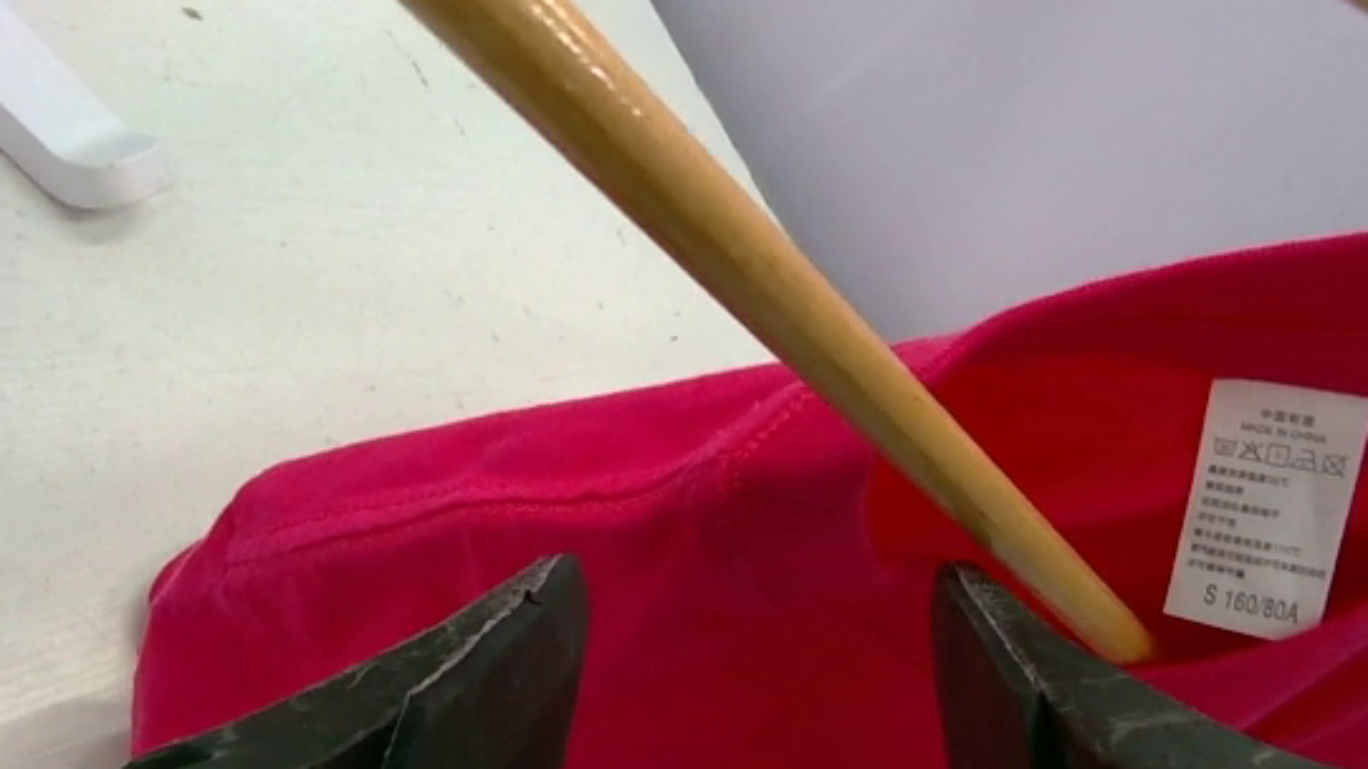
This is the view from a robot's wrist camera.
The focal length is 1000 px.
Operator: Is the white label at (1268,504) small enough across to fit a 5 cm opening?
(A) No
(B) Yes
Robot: (B) Yes
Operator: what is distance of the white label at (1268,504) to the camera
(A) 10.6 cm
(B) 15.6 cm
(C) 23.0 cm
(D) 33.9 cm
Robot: (B) 15.6 cm
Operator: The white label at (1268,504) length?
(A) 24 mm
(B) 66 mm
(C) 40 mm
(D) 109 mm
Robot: (C) 40 mm
